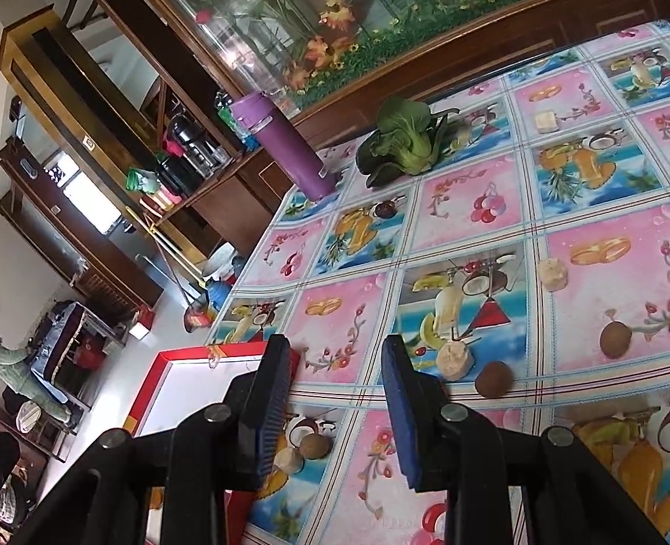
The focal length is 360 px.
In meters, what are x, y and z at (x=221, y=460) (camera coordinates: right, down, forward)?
(-0.025, 0.042, 0.069)

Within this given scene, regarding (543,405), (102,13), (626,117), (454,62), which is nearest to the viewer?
(543,405)

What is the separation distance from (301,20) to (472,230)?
126.9 centimetres

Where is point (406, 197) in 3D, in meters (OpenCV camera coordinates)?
(0.092, -0.096, 0.451)

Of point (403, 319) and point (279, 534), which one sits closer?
point (279, 534)

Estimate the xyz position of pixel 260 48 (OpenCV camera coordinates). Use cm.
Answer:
(-32.1, -94.6, 129.2)

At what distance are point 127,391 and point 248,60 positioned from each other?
8.594ft

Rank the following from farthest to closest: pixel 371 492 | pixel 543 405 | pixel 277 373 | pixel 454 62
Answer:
pixel 454 62
pixel 371 492
pixel 543 405
pixel 277 373

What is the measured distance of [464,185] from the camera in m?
0.39

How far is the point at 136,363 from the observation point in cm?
280.3

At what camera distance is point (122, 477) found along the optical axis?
5.6 centimetres

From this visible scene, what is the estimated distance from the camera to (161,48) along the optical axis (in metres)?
1.34

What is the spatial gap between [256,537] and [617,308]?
0.33 m

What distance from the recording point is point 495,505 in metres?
0.05

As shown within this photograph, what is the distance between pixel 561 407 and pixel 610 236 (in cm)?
14.5

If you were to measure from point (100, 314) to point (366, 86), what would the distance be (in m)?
3.95

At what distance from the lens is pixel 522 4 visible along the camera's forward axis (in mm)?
821

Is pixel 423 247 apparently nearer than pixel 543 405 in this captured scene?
No

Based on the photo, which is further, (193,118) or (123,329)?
(123,329)

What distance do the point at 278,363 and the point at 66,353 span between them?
4.03 meters

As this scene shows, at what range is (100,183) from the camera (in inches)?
79.52

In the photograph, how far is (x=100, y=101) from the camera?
1.75 m

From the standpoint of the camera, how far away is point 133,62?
3924mm
